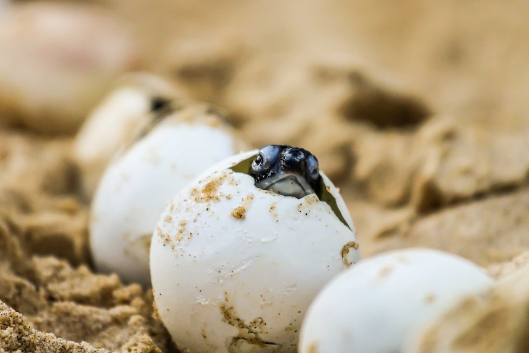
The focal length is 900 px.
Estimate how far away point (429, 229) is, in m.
0.238
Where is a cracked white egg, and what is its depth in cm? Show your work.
Position in the image: (152, 183)
Endpoints: (95, 266), (207, 105)
Span in pixels = sqrt((207 - 95)^2 + (266 - 105)^2) = 196 px
Actual span: about 4.5 cm
Depth = focal length * actual span / span in pixels = 900 * 4.5 / 196 = 20.7 cm
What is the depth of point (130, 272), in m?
0.205
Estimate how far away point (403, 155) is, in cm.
27.0
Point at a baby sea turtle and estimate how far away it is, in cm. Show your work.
Position in the image: (286, 170)
Endpoints: (251, 162), (320, 180)
Span in pixels = sqrt((320 - 251)^2 + (180 - 162)^2) = 71 px
Actual span: about 1.3 cm
Depth = focal length * actual span / span in pixels = 900 * 1.3 / 71 = 16.5 cm
